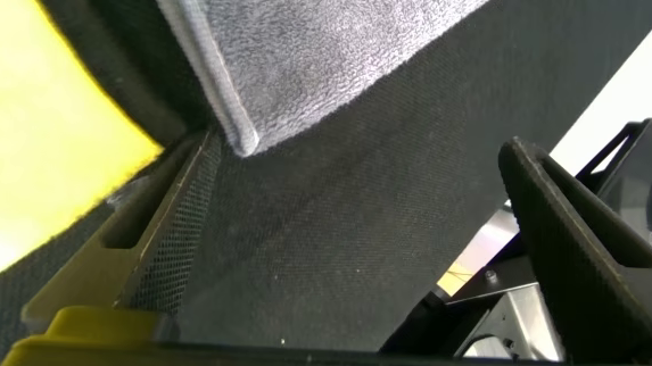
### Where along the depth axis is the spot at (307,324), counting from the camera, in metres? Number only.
0.184

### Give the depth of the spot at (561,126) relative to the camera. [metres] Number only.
0.310

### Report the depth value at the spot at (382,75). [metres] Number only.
0.156

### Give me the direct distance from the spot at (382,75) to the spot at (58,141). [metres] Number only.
0.119

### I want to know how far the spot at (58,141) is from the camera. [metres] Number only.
0.086

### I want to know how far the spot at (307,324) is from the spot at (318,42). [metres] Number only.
0.133

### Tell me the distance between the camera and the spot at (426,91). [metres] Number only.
0.191

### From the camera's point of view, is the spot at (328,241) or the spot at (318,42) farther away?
spot at (328,241)

